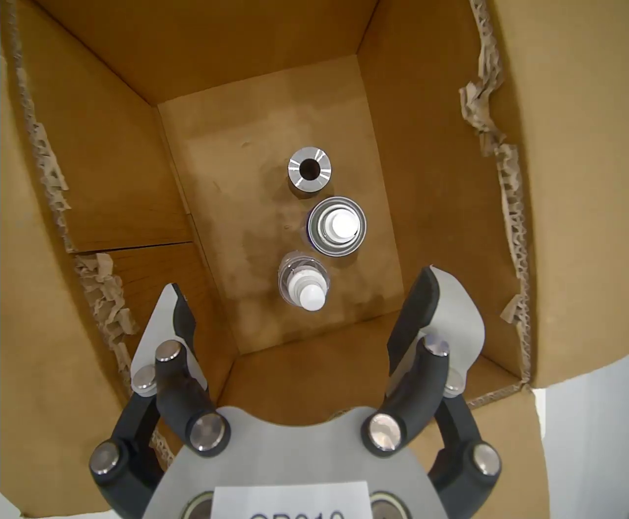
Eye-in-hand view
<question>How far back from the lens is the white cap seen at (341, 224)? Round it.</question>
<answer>The white cap seen at (341, 224) sits about 6 in away.</answer>
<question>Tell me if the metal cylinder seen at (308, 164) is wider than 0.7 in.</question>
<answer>yes</answer>
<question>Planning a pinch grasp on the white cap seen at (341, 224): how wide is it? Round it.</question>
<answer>Just about 1 in.</answer>
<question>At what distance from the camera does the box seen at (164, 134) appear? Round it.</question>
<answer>It's 10 in away.</answer>
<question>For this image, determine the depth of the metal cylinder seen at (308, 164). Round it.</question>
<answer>I'd estimate 8 in.</answer>
